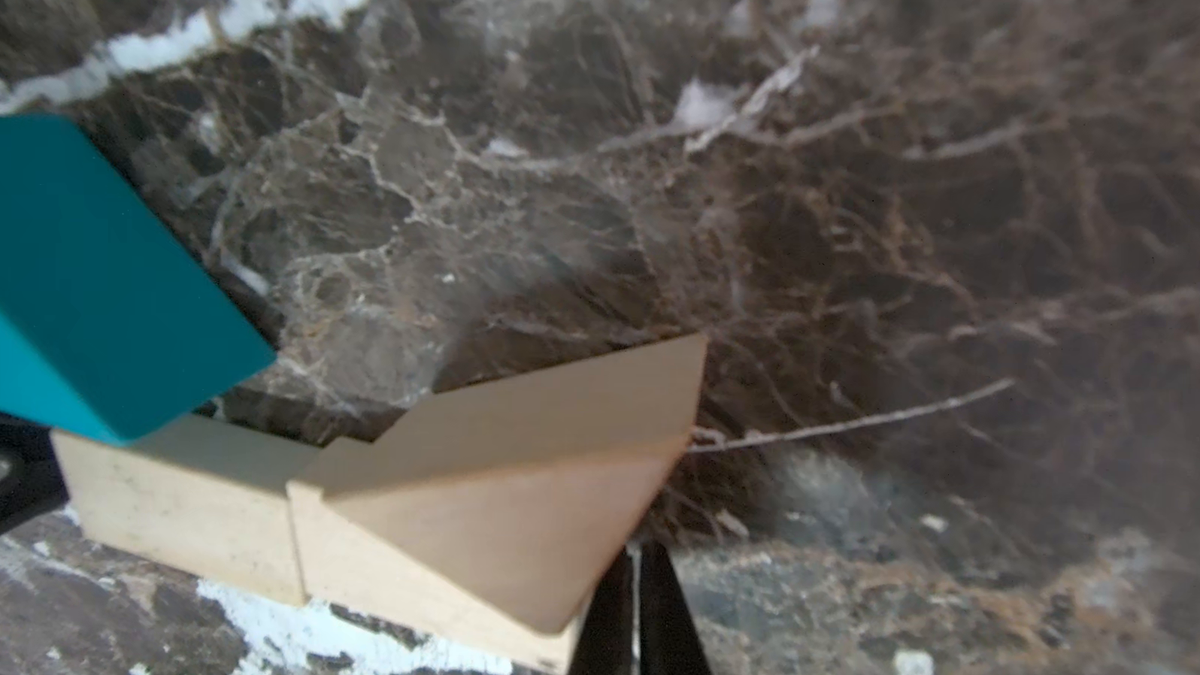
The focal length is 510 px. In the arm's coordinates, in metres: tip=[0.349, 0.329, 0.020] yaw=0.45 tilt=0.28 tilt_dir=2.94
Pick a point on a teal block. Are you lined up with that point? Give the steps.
Teal block: at (77, 327)
Spot straight below the gripper: (644, 539)
Error right in the picture ≈ -0.087 m
Error up in the picture ≈ 0.047 m
Picture right, in the arm's axes = (cos(yaw), sin(yaw)) = (cos(0.45), sin(0.45)) = (0.900, 0.435)
Picture up, in the arm's axes = (-sin(yaw), cos(yaw)) = (-0.435, 0.900)
Move = error right · picture right + error up · picture up = -0.087 · (0.900, 0.435) + 0.047 · (-0.435, 0.900) = (-0.099, 0.004) m
New position = tip + move = (0.349, 0.329) + (-0.099, 0.004) = (0.250, 0.333) m
Length of the move = √((-0.099)² + 0.004²) = 0.099 m
Lined up (within 0.02 m)? 0.099 ≥ 0.02, so no
